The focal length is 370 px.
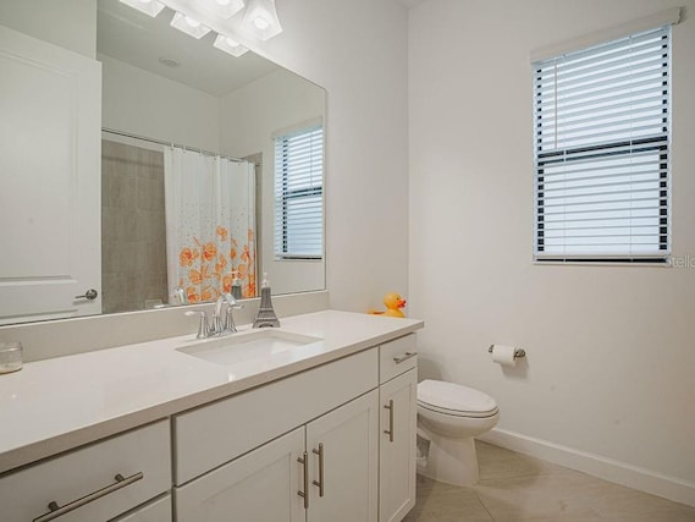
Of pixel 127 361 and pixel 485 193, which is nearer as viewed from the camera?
pixel 127 361

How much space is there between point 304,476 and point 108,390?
564 millimetres

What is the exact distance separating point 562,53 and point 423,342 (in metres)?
1.91

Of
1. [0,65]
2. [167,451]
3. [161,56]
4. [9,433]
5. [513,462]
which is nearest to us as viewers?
[9,433]

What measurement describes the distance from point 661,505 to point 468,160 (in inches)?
78.8

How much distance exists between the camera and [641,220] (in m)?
1.83

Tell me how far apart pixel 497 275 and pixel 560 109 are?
0.99m

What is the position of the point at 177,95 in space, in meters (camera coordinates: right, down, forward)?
(-0.63, -0.61, 1.34)

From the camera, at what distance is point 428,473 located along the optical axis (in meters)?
1.96

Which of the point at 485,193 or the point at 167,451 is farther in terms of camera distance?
the point at 485,193

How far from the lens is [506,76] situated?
7.15ft

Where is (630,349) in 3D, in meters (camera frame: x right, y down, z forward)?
(1.43, 0.44, 1.85)

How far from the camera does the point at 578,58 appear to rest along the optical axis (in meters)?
1.99

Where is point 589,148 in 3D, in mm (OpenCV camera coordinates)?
(1289, -600, 1964)

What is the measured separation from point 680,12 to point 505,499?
7.93 feet

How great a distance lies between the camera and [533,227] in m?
2.11

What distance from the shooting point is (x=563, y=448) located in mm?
2038

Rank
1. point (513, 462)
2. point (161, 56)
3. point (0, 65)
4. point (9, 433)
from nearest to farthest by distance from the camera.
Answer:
1. point (9, 433)
2. point (0, 65)
3. point (161, 56)
4. point (513, 462)

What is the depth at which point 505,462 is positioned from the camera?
2079 millimetres

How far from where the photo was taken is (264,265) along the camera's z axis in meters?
1.68

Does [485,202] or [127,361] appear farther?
[485,202]

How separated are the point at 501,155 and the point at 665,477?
182cm

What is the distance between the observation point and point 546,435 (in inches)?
82.5
